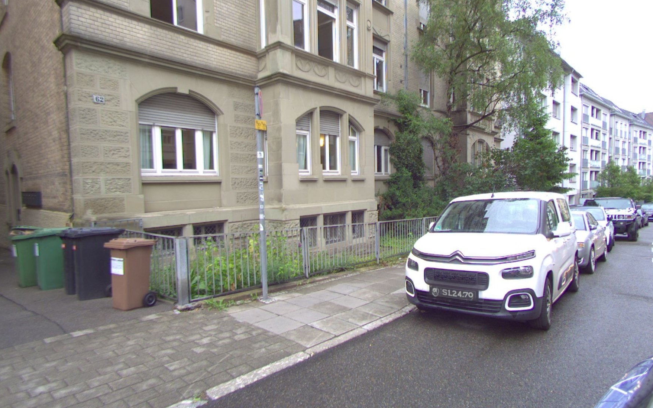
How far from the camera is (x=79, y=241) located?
551cm

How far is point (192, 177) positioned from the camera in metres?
8.90

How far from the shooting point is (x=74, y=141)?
720 centimetres

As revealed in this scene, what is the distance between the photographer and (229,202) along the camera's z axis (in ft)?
31.5

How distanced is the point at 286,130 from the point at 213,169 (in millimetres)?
2126

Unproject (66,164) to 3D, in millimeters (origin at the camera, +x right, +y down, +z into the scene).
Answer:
(-5394, -790, 7665)

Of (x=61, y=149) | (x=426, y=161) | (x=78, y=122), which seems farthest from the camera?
(x=426, y=161)

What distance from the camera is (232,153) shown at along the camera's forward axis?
965 centimetres

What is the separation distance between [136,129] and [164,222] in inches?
79.6

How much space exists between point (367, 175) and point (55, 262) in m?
8.75

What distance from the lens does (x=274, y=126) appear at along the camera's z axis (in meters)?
9.80

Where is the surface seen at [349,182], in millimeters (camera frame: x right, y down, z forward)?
(720, -650, 11699)

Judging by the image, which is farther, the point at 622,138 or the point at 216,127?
the point at 622,138

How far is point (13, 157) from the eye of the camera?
1136 centimetres

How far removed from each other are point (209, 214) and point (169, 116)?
2.39 metres

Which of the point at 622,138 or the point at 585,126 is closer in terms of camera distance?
the point at 585,126

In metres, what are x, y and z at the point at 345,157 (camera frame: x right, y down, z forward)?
(0.58, -1.41, 11.65)

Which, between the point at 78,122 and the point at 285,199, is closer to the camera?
the point at 78,122

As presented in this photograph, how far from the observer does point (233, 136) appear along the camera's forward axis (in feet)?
31.7

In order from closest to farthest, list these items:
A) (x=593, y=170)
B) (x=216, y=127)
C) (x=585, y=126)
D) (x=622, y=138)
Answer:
(x=216, y=127) < (x=585, y=126) < (x=593, y=170) < (x=622, y=138)

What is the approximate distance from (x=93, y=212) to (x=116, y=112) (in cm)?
200

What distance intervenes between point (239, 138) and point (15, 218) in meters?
8.33

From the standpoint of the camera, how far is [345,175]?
1146cm
